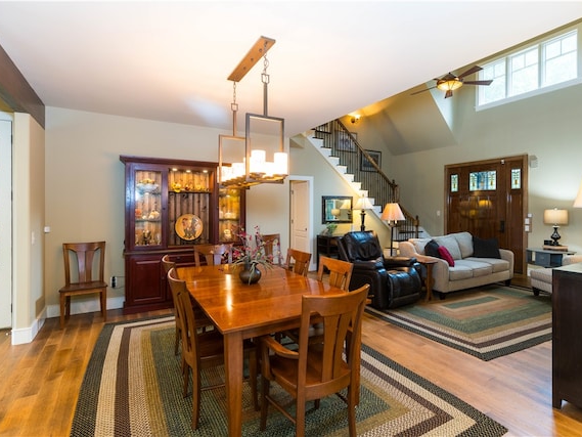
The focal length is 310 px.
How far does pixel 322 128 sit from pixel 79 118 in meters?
4.89

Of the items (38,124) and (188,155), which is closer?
(38,124)

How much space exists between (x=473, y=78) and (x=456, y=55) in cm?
526

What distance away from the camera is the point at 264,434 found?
1.91 metres

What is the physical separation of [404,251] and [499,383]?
2.81 meters

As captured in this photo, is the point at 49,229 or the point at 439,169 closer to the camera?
the point at 49,229

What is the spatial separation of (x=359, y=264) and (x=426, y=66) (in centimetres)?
254

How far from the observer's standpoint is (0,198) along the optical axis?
138 inches

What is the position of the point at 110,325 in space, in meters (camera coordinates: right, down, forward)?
(-2.14, 1.28, 3.74)

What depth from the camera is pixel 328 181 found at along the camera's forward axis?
23.2 feet

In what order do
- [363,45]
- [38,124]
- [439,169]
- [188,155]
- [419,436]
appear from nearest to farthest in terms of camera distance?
[419,436], [363,45], [38,124], [188,155], [439,169]

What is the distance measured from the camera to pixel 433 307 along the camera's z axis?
4.29 metres

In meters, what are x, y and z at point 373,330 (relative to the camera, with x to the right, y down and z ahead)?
(0.96, 1.28, 3.54)

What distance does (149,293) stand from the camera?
4.25 metres

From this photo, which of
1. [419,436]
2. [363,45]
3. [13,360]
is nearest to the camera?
[419,436]

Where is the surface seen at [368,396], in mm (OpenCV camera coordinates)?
(576, 1311, 2269)

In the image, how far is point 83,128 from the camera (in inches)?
166

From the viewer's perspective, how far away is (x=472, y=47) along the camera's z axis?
2466 millimetres

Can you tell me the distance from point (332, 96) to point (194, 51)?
1.61 metres

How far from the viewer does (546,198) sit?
5.83 metres

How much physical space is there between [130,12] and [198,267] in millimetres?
2261

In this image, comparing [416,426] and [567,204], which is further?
[567,204]

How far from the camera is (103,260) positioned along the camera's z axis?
421 centimetres
